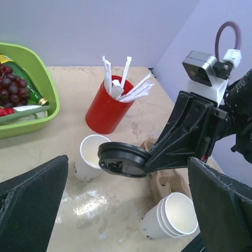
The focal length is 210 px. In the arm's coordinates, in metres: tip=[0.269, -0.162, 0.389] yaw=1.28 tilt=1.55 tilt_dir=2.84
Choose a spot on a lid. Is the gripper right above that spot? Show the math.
Lid: pixel (121, 160)
Where the gripper would land: (47, 250)
Offset right in the picture ≈ 0.039 m
Offset up in the picture ≈ 0.072 m
Picture right, in the arm's axes = (cos(yaw), sin(yaw)) = (cos(1.28), sin(1.28)) = (0.287, 0.958)
Picture up, in the arm's axes = (-sin(yaw), cos(yaw)) = (-0.958, 0.287)
Move = offset right · picture right + offset up · picture up = 0.039 · (0.287, 0.958) + 0.072 · (-0.958, 0.287) = (-0.058, 0.058) m
New position = tip + move = (0.269, -0.162) + (-0.058, 0.058) = (0.211, -0.104) m
Distance to move = √((-0.058)² + 0.058²) = 0.082 m
Lined up (within 0.02 m)? 0.082 ≥ 0.02, so no
